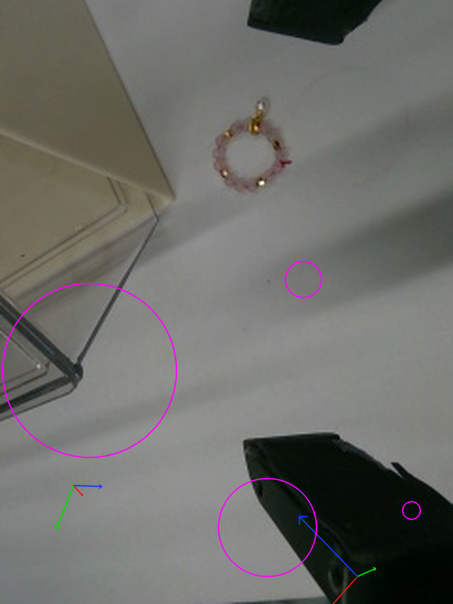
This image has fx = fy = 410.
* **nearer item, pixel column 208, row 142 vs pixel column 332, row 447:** Pixel column 332, row 447
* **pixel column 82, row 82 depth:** 0.141 metres
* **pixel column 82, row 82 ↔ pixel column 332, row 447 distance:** 0.142 metres
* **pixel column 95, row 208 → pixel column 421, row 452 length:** 0.163 metres
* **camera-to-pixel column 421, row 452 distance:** 0.153 metres
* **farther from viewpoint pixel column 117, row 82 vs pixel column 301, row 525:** Pixel column 117, row 82
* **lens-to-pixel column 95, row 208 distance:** 0.177 metres
